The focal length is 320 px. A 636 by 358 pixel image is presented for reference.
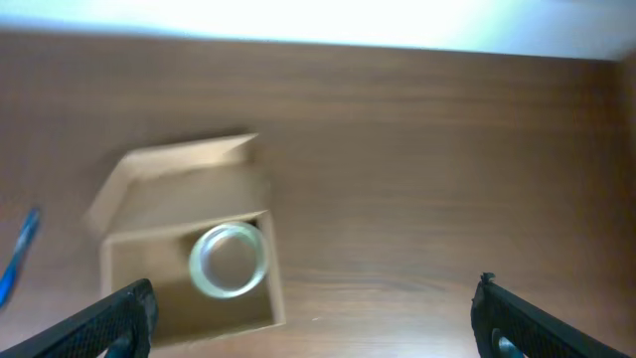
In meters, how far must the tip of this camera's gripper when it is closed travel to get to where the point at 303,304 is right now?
0.40

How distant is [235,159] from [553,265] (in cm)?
53.5

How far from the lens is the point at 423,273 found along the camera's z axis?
1.617 feet

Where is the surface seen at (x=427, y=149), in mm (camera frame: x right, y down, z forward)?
(191, -48, 547)

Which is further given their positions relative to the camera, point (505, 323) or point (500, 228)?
point (500, 228)

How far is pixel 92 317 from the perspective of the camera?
69 mm

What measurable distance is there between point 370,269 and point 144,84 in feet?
1.56

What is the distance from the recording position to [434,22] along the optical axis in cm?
53.2

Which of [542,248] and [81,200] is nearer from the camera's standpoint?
[81,200]

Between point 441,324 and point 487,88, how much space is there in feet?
1.37

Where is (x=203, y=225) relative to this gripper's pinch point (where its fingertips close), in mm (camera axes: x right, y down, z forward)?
(-137, 23, 301)

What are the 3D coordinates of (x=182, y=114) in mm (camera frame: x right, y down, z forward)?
(-218, -104, 527)

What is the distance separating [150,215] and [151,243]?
0.301ft

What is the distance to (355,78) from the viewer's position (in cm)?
57.0

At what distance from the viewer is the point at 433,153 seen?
54.6cm

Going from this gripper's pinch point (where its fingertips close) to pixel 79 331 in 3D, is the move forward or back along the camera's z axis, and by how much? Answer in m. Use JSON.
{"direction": "back", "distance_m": 0.029}

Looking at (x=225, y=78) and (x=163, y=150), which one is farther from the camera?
(x=225, y=78)

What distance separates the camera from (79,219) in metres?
0.47

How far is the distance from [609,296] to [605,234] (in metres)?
0.10

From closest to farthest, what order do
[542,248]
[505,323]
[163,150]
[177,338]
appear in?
1. [505,323]
2. [177,338]
3. [163,150]
4. [542,248]

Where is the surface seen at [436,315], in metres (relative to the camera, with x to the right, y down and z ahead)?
(0.182, 0.206, 0.479)

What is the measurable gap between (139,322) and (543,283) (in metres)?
0.60

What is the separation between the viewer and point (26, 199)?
0.47 m

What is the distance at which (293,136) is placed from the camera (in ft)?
1.75

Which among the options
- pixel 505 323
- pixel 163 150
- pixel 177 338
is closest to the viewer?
pixel 505 323

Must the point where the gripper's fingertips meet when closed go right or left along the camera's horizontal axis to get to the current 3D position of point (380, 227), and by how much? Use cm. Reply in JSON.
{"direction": "right", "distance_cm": 10.2}

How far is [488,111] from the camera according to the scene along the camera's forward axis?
0.57 m
